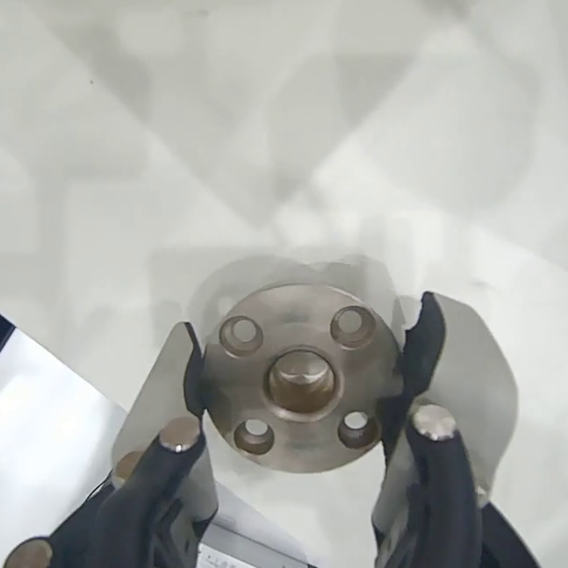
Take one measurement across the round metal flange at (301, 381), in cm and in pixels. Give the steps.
Real size ~ 5.2 cm
Opposite edges: (301, 284), (301, 471)
Apparent size = 471 - 284 = 187 px
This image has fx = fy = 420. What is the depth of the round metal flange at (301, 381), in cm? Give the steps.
Distance = focal length * real size / apparent size = 420 * 5.2 / 187 = 11.7 cm
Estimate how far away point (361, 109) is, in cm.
11.7
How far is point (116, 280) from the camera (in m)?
0.134
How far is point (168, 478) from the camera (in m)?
0.082
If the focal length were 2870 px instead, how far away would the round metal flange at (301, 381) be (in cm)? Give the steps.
Distance = focal length * real size / apparent size = 2870 * 5.2 / 187 = 79.8 cm
